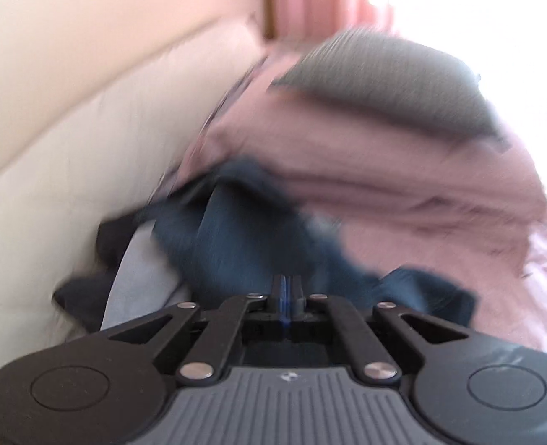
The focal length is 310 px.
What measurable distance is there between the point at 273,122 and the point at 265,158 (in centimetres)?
6.9

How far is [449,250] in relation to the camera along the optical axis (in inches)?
19.51

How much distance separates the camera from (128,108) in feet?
1.794

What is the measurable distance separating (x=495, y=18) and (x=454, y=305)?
153.1 cm

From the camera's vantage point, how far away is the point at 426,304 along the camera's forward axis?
1.006ft

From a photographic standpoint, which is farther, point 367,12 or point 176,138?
point 367,12

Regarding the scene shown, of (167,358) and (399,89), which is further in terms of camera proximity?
(399,89)

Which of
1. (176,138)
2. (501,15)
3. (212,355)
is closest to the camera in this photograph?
(212,355)

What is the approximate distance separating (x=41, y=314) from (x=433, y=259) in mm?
638

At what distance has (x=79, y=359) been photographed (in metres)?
0.059

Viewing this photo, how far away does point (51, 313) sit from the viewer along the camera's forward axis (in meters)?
0.356

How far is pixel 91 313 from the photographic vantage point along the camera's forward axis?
212mm

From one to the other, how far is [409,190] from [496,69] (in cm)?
130.5

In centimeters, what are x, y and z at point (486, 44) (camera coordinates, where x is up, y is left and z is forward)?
(87.2, -105.2, 107.1)

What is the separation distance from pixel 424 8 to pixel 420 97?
113.4 cm

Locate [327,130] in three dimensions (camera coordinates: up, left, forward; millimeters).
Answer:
(168, -98, 543)

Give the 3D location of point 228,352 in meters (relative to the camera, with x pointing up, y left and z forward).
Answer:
(-0.031, 0.011, 0.070)

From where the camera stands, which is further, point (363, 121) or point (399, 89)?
point (363, 121)

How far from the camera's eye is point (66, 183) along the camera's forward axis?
16.42 inches

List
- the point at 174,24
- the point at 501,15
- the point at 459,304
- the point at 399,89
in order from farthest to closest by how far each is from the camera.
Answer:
1. the point at 501,15
2. the point at 174,24
3. the point at 399,89
4. the point at 459,304

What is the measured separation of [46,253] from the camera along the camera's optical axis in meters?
0.367

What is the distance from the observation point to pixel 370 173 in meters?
0.528

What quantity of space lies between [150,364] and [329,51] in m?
0.577
